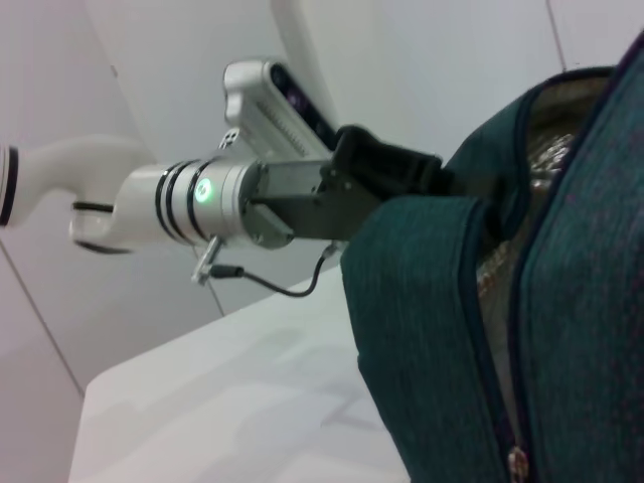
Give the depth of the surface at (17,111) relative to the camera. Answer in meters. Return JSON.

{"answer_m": 1.358}

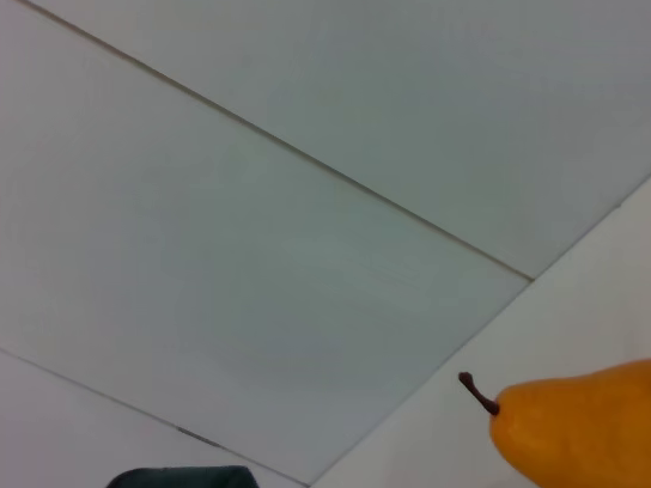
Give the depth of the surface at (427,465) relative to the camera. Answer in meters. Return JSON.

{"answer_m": 0.523}

